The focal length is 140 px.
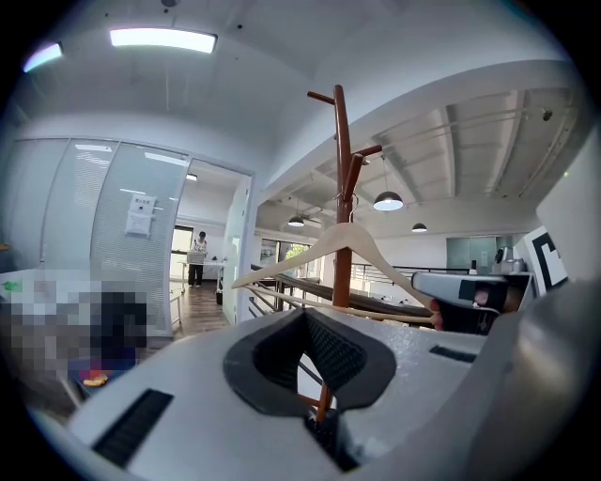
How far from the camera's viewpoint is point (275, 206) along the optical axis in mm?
5602

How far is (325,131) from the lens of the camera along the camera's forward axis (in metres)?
1.08

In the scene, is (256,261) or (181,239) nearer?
(181,239)

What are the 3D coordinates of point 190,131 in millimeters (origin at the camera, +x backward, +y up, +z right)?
(-1423, 1570, -1598)

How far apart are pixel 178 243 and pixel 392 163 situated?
648.5cm

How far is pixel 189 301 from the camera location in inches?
97.35

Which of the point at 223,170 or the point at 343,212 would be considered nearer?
the point at 343,212

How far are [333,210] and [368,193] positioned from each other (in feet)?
5.57

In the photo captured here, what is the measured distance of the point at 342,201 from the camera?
0.909ft

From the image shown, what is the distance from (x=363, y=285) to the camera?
20.477ft

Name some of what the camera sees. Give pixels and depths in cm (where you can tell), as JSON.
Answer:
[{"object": "rack pole", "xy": [339, 141], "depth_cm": 28.9}, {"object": "hanger", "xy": [309, 253]}]

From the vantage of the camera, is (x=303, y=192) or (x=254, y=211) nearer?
(x=254, y=211)

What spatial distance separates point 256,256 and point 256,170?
12.741 feet

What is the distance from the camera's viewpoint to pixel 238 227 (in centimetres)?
206.5

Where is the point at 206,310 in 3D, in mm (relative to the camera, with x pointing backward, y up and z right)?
(-2262, -1353, -1825)

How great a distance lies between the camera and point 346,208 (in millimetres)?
271

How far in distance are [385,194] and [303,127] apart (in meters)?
1.65

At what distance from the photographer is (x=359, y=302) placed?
718 mm
